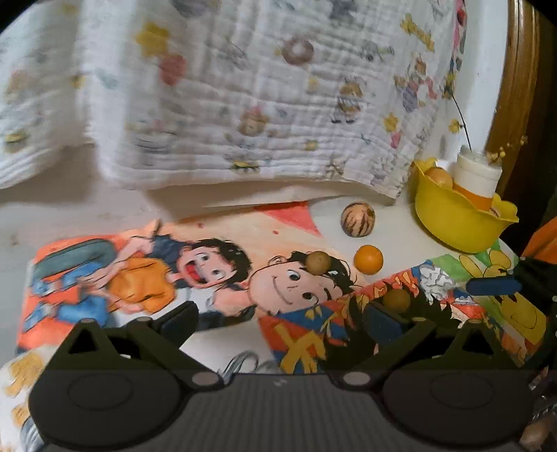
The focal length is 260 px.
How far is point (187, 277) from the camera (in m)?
0.247
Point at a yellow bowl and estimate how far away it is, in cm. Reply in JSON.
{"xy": [456, 222], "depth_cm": 32.2}
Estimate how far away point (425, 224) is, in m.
0.380
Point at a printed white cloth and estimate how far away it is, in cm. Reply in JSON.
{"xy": [243, 104], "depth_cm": 22.0}
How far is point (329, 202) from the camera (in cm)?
38.3
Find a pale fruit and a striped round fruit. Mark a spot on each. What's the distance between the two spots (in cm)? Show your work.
Pale fruit: pixel (439, 176), depth ≈ 34.6 cm
Striped round fruit: pixel (357, 219), depth ≈ 33.5 cm
Gap in the image plane ≈ 16.7 cm
Depth gap = 34.6 - 33.5 = 1.1 cm
Straight-line distance = √(gap in the image plane² + depth gap²) = √(16.7² + 1.1²) = 16.7 cm
